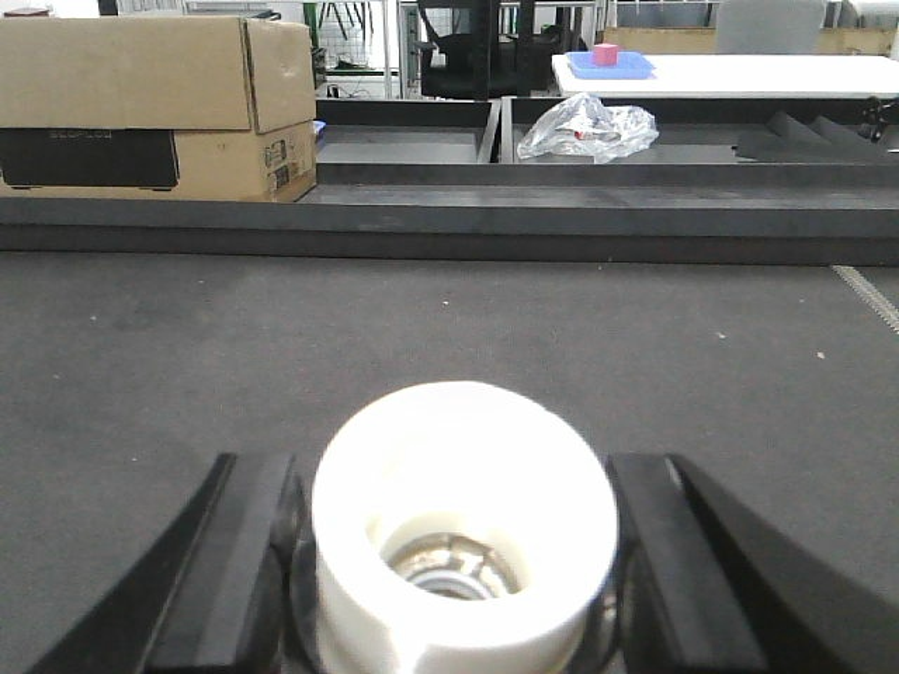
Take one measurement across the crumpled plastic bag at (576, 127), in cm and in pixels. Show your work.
True span ≈ 26.5 cm
Edges: (532, 125), (657, 132)
Span in the image = √((657 − 532)² + (132 − 125)²) = 125 px
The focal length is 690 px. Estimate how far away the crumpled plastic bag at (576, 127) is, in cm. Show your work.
Distance = focal length × true span / span in the image = 690 × 26.5 / 125 = 146.3 cm
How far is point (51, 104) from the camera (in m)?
0.86
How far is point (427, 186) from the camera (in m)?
1.15
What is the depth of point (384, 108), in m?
1.67
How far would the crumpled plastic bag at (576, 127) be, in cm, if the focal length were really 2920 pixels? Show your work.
Distance = focal length × true span / span in the image = 2920 × 26.5 / 125 = 619.0 cm
